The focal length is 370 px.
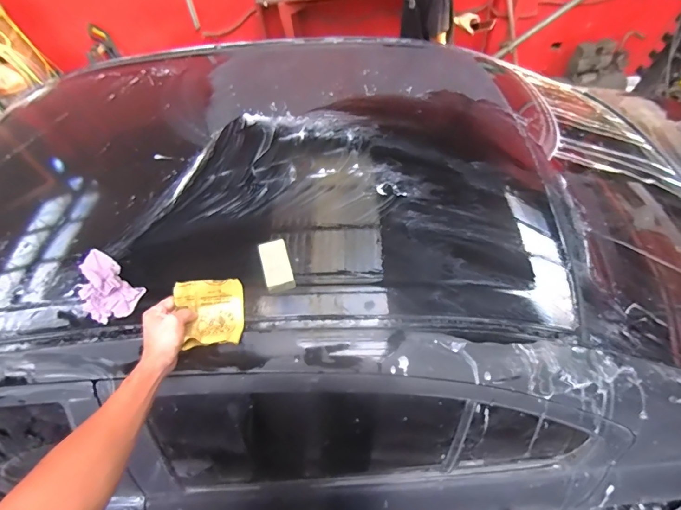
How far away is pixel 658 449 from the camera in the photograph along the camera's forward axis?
2.532 ft

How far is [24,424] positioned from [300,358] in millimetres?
577

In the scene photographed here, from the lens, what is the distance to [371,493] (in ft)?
2.727

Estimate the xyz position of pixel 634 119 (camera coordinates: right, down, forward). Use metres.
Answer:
(1.072, -0.491, 1.361)

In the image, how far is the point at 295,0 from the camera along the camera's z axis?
7.339ft

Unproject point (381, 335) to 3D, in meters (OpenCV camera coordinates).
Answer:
(0.075, 0.148, 0.661)

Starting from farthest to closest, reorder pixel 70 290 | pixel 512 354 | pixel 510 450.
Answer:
pixel 510 450, pixel 70 290, pixel 512 354

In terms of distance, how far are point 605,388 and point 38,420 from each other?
1094mm

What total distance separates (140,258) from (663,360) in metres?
1.058

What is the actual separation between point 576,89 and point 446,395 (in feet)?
4.489

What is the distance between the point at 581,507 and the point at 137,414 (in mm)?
1032

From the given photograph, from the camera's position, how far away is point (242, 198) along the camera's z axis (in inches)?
31.96

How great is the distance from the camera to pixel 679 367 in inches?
28.44

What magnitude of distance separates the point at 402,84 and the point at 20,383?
1.108 m

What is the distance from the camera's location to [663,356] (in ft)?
2.384

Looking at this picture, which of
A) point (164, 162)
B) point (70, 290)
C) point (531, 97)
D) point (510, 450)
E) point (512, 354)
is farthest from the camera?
point (531, 97)

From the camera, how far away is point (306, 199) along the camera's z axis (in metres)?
0.801

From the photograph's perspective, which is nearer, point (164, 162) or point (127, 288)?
point (127, 288)

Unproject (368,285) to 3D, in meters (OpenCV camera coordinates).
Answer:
(0.053, 0.059, 0.685)

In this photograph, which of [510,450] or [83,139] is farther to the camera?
[83,139]

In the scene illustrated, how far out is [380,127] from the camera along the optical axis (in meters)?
0.924

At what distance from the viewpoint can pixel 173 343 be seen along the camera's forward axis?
22.66 inches

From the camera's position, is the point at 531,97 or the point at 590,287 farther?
the point at 531,97
